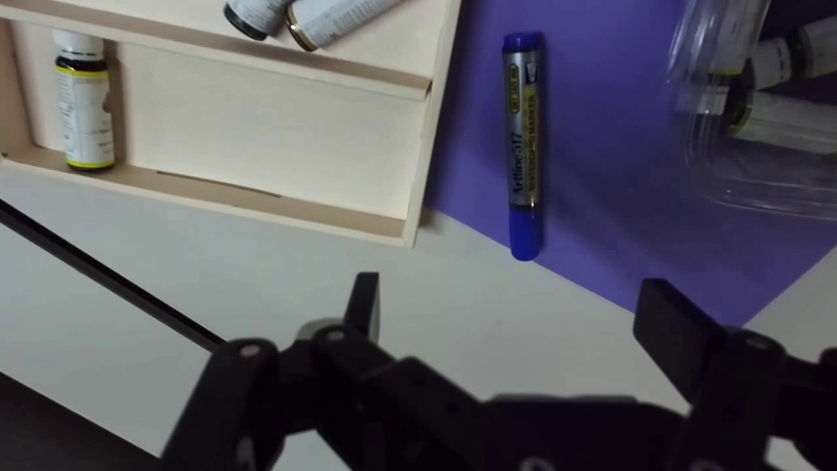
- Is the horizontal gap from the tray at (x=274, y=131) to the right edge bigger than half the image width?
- yes
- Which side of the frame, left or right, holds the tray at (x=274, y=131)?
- left
